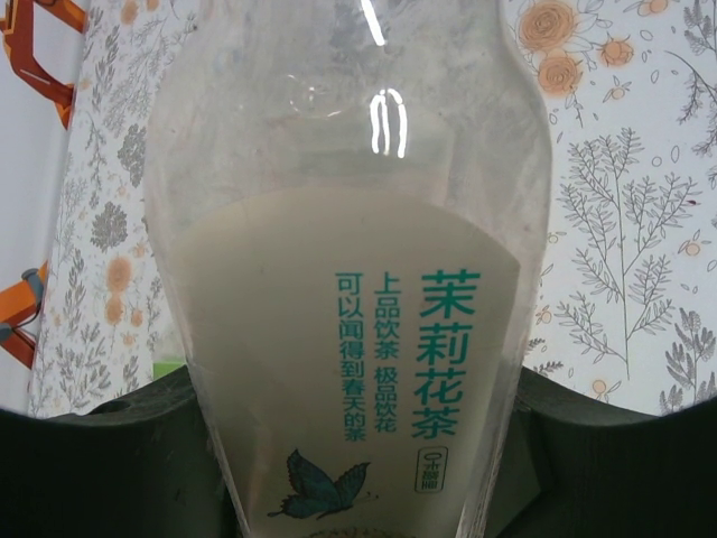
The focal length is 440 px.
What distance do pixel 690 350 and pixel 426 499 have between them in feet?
0.942

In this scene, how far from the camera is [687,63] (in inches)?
11.42

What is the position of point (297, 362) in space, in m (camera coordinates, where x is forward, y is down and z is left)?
(0.064, 0.014, 0.008)

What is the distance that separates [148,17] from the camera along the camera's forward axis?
514 millimetres

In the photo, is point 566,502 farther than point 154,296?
No

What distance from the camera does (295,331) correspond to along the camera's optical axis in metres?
0.062

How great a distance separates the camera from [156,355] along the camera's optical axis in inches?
18.23

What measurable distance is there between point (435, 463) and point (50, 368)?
0.610m

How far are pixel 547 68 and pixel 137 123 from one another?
43.7 centimetres

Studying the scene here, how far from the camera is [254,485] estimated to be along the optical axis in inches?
3.28

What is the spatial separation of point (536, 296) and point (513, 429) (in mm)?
261

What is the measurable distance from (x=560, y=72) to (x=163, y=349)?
0.444 meters

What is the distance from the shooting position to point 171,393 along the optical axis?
0.083 meters

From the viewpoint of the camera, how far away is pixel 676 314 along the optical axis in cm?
28.1

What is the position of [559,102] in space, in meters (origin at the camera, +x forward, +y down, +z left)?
(0.320, -0.123, -0.151)

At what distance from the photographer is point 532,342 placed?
31.5 centimetres

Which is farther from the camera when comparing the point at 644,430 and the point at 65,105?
the point at 65,105

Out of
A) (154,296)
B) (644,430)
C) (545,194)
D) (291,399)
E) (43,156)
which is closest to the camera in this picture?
(644,430)

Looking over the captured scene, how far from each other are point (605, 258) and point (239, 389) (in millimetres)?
300

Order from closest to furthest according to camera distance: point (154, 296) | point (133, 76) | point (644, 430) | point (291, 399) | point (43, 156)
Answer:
point (644, 430) → point (291, 399) → point (154, 296) → point (133, 76) → point (43, 156)

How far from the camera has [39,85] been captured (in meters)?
0.561

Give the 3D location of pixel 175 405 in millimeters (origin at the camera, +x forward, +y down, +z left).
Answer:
(76, 24, 31)

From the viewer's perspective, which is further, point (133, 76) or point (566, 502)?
point (133, 76)
